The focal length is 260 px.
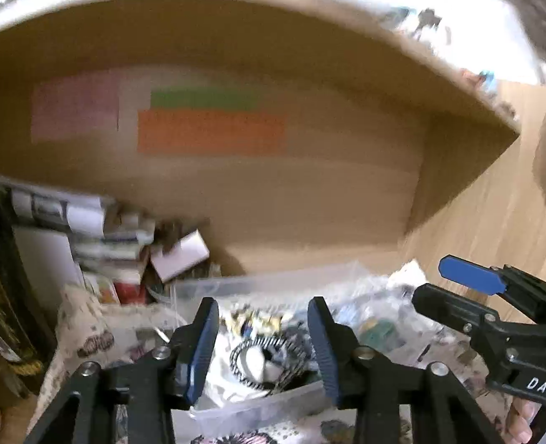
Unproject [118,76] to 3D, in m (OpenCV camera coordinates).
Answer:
(-0.201, -0.198, 0.254)

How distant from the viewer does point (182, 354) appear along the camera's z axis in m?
0.072

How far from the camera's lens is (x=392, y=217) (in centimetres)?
50.1

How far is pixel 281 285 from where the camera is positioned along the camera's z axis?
33.3 cm

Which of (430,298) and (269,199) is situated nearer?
(430,298)

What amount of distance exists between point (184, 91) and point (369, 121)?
302 millimetres

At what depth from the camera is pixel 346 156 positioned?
16.26 inches

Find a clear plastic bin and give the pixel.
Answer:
(264, 404)

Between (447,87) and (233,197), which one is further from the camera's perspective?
(233,197)

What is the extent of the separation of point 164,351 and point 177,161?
30.5 centimetres

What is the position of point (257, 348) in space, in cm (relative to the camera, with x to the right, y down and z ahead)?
(-1.4, 11.4, 21.1)

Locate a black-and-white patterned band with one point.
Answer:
(260, 360)

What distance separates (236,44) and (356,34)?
11.9 cm

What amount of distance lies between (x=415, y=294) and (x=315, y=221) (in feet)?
1.044

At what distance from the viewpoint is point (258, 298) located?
341mm

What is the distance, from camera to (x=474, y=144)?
0.339 m

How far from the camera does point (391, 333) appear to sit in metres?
0.228

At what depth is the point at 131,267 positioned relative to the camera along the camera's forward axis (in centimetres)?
25.6
